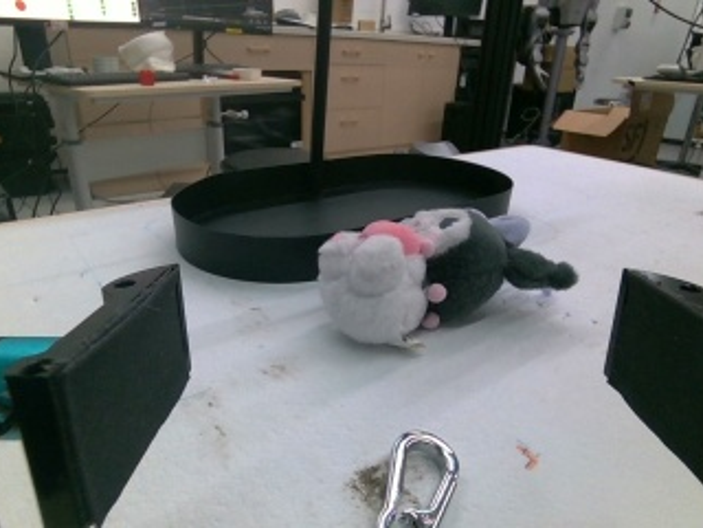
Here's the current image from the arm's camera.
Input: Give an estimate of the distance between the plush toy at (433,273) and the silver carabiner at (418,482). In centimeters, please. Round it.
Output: I'd say 10 cm.
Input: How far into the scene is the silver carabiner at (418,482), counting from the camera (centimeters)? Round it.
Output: Close to 16 cm.
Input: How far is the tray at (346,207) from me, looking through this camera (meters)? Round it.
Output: 0.42 m.
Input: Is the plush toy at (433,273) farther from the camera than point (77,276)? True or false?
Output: false
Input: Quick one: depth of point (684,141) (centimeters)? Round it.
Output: About 372 cm.
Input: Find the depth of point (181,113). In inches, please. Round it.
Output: I'd estimate 93 in.
